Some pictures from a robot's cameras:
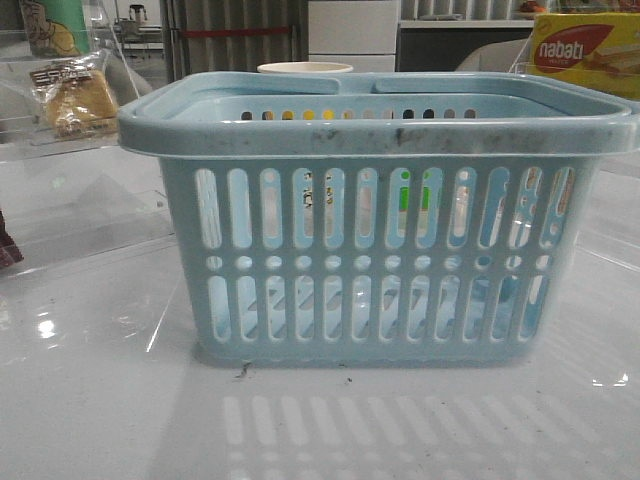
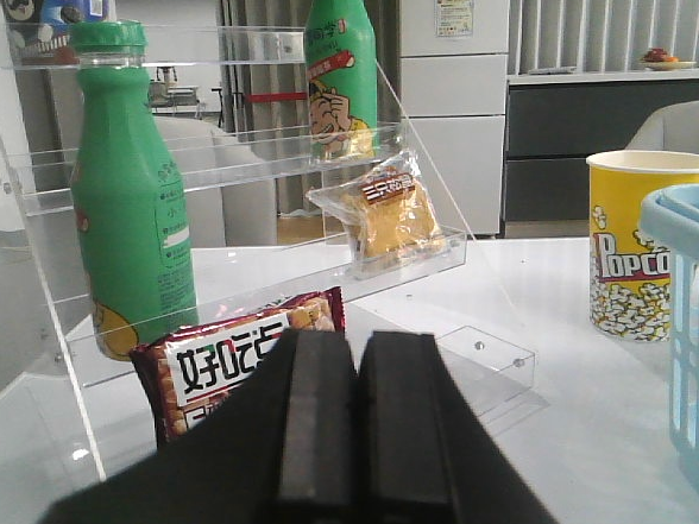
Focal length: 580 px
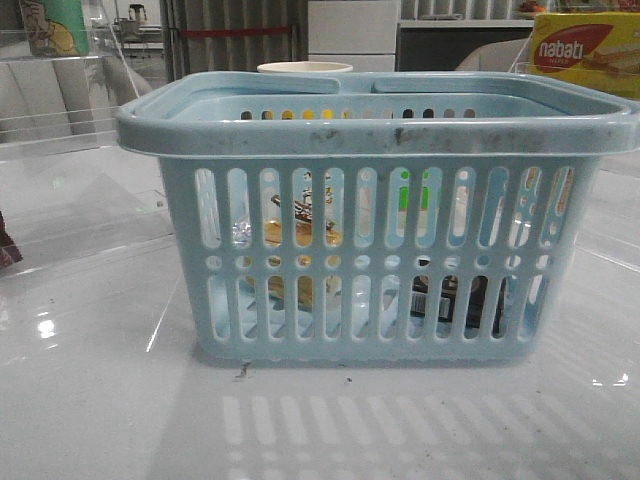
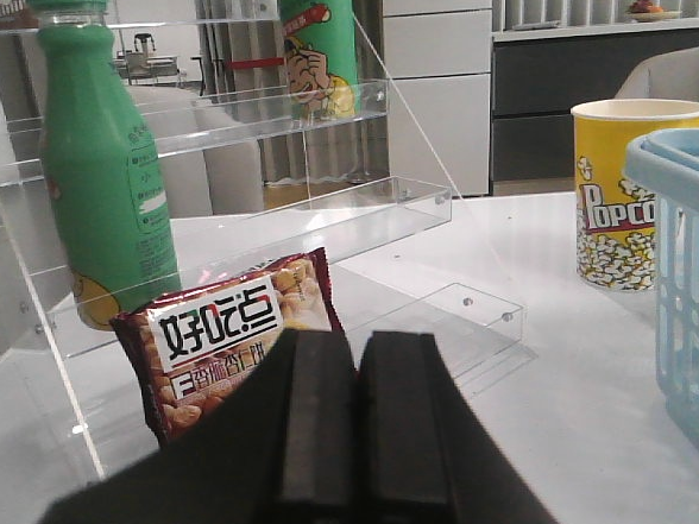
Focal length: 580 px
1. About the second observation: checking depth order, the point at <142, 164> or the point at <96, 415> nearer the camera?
point at <142, 164>
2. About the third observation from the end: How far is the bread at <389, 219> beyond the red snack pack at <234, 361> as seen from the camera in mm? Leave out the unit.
132
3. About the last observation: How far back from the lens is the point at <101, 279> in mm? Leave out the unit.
357
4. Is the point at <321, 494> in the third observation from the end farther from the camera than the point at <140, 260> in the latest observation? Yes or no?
No.
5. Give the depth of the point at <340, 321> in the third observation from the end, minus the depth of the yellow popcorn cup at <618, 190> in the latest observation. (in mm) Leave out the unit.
-130
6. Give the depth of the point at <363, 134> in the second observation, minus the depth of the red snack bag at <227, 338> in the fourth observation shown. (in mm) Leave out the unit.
173
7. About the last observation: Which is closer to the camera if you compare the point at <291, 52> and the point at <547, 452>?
point at <547, 452>
